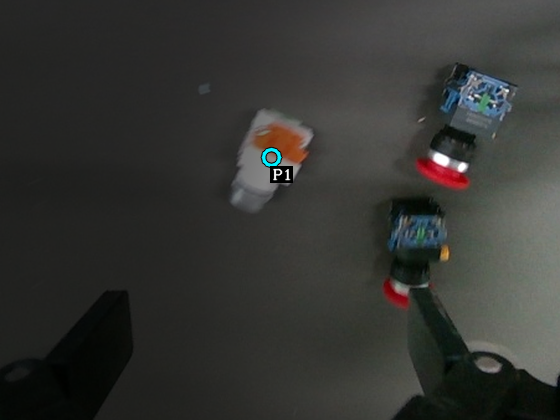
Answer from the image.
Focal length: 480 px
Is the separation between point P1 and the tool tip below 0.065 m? No
